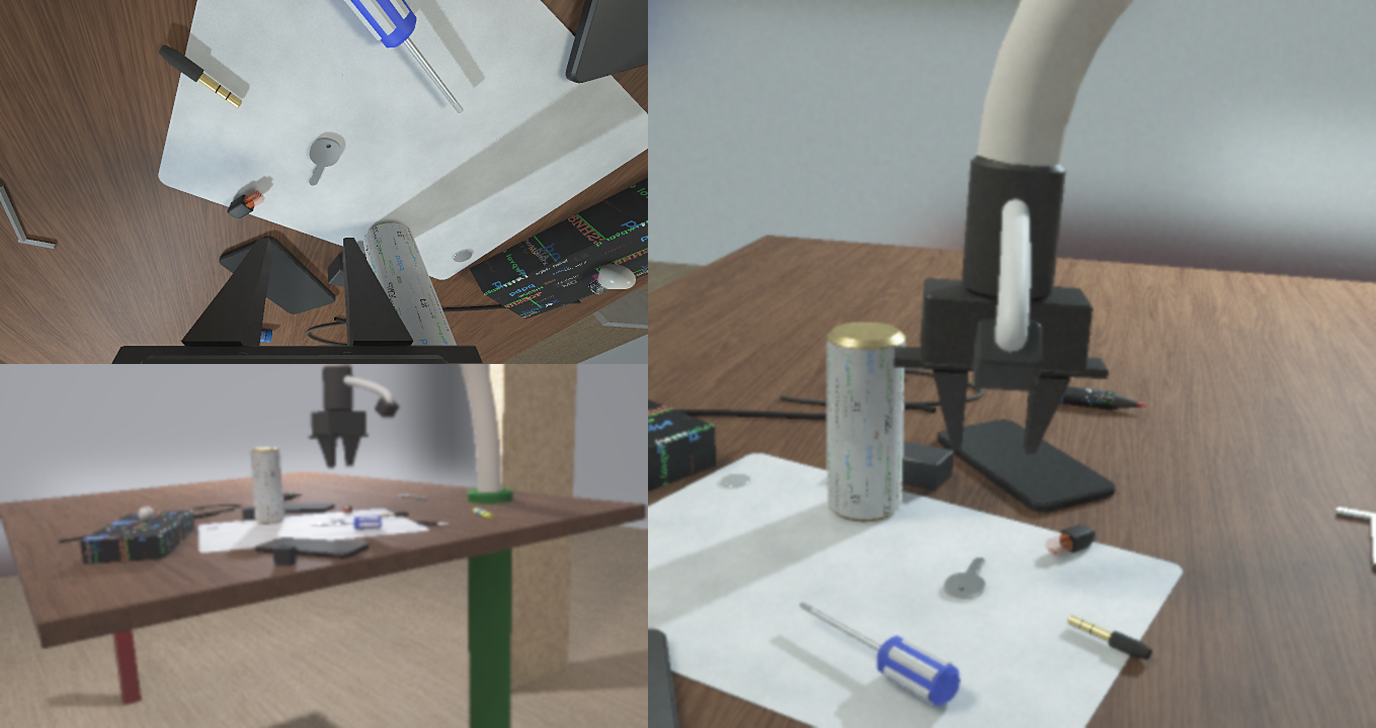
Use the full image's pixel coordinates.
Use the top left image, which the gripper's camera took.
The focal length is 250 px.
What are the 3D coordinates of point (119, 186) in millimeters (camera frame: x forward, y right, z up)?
(226, -184, -4)

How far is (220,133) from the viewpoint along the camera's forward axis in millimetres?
196

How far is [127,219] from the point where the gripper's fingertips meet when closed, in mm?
221

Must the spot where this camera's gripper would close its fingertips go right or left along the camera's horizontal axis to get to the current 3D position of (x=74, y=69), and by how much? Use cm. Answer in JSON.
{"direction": "left", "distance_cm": 15.5}

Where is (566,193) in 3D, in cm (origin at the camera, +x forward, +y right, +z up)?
(25.0, 24.0, -1.2)

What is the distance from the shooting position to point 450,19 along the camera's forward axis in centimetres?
15.5

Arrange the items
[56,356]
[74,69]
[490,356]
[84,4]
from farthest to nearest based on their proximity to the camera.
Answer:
[490,356]
[56,356]
[74,69]
[84,4]

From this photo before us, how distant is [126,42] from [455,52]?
8.30 inches

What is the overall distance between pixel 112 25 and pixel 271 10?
0.316 feet

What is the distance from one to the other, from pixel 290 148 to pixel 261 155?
1.01 inches

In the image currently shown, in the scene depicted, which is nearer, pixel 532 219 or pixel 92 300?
pixel 532 219

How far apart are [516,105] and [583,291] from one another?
27.8cm

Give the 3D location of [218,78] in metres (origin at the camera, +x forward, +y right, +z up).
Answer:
(0.171, -0.072, 0.071)

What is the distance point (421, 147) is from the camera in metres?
0.211

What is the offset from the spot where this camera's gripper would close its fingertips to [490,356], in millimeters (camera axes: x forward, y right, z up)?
(405, 367, -340)

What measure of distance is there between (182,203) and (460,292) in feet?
1.262

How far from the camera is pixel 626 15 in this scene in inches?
5.91

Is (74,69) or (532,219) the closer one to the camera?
(74,69)

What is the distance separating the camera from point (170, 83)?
0.173 metres

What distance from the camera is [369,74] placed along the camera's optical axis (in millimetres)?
173

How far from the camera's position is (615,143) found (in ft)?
0.706

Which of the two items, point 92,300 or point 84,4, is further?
point 92,300

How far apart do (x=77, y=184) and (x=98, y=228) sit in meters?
0.060

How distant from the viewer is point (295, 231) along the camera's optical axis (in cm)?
27.2

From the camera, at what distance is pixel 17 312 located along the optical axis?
35.7 cm

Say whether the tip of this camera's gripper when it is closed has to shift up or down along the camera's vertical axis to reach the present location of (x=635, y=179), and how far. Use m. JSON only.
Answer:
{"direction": "up", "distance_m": 0.037}

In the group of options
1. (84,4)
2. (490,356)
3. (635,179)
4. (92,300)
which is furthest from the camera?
(490,356)
